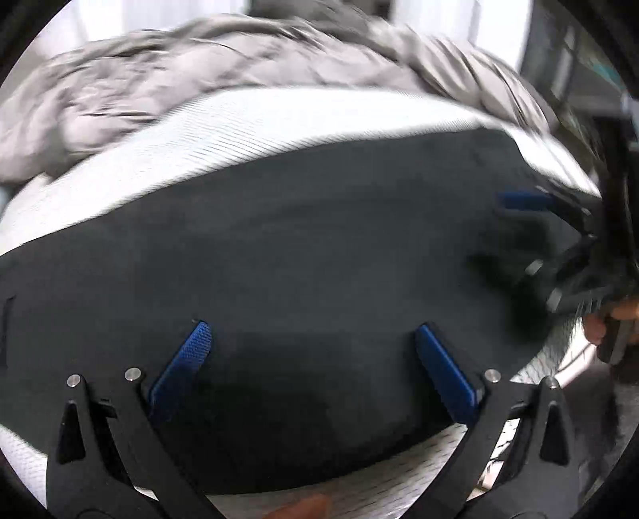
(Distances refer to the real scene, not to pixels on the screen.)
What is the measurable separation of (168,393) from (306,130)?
367mm

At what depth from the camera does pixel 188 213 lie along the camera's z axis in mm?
195

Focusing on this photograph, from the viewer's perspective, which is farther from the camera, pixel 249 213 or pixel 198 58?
pixel 198 58

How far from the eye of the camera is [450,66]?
1.666ft

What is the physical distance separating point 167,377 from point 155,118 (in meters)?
0.585

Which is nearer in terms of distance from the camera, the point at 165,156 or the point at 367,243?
the point at 367,243

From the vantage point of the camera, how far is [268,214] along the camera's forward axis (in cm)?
19.7

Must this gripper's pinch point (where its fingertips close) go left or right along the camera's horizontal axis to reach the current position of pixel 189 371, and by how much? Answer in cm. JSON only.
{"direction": "left", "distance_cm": 5.1}

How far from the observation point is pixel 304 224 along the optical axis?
192 millimetres

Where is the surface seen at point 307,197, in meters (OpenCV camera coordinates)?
(-0.005, -0.050, 0.213)

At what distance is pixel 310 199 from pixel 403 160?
0.135m

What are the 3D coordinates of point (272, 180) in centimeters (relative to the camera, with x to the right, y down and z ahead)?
(-3.9, -7.1, 22.6)

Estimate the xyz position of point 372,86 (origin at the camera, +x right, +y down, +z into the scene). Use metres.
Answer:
(0.180, -0.502, 0.598)

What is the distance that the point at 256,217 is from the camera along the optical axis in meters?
0.194

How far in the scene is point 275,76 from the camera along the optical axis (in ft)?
1.797

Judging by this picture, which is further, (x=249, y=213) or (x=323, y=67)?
(x=323, y=67)

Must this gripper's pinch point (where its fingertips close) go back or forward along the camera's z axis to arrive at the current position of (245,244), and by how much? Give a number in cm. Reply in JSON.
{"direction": "forward", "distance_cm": 4.6}

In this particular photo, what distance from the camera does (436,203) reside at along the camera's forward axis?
0.219m

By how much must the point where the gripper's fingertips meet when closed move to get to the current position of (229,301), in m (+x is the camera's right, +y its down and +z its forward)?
(-0.051, -0.005, 0.016)

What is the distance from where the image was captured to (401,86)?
60.3cm

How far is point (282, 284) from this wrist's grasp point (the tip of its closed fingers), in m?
0.036

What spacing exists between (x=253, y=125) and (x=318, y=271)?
0.308 meters

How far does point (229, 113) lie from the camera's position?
0.411 metres

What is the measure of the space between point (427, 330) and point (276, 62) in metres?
0.728

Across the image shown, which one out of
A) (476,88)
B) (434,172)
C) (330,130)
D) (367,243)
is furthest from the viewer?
(476,88)

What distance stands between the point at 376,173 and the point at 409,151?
78 mm

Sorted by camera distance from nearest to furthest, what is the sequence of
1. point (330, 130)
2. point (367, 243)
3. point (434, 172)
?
point (367, 243), point (434, 172), point (330, 130)
